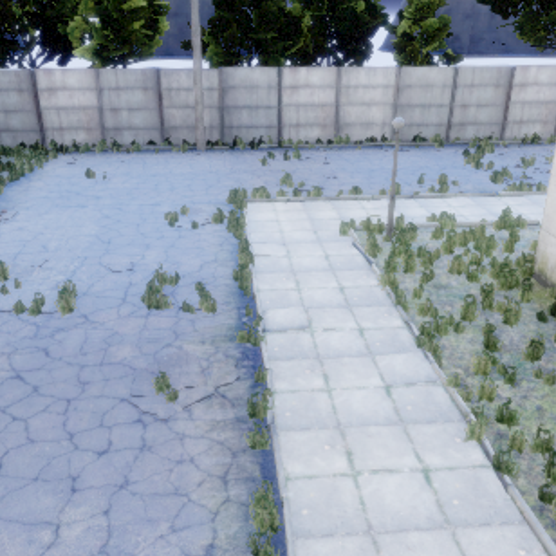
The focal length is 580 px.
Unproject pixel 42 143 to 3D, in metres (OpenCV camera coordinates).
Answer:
(-11.53, -6.62, 27.80)

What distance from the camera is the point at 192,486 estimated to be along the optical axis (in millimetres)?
7998

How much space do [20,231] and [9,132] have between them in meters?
12.9

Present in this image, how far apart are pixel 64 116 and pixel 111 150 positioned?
2.80 metres

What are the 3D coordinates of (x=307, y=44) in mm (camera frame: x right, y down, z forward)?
(1608, -12730, 30826)

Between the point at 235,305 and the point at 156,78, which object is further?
the point at 156,78

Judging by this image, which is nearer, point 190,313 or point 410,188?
point 190,313

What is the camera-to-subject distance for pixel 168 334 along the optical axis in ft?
38.4

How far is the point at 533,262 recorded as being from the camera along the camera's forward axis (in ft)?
49.4

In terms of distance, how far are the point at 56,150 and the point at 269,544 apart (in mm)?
24112

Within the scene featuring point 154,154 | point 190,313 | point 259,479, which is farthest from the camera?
point 154,154

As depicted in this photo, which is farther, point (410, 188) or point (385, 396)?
point (410, 188)

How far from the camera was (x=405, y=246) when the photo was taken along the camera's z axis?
1613cm

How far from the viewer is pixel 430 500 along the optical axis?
25.6 feet

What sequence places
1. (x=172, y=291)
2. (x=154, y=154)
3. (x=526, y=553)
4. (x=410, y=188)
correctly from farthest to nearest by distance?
(x=154, y=154) → (x=410, y=188) → (x=172, y=291) → (x=526, y=553)

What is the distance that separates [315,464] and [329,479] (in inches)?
13.0

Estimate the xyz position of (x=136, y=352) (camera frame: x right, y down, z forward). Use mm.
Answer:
(-2711, 1410, 11065)

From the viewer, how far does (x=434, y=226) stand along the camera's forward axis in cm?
1760

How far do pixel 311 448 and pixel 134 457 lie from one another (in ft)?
8.50

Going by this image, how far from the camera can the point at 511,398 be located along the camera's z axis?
9876 mm

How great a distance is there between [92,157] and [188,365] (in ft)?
60.2

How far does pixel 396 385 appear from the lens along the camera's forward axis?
401 inches

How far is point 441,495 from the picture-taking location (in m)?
7.90
